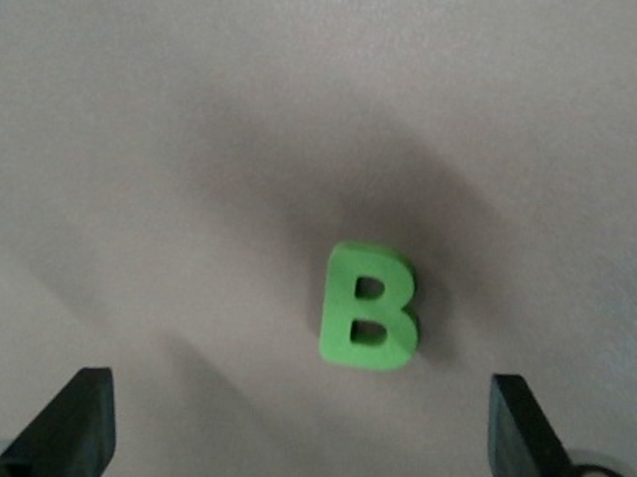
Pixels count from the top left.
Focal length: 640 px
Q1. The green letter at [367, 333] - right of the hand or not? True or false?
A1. true

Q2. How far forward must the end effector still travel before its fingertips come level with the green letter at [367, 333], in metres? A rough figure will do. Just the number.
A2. 0.01

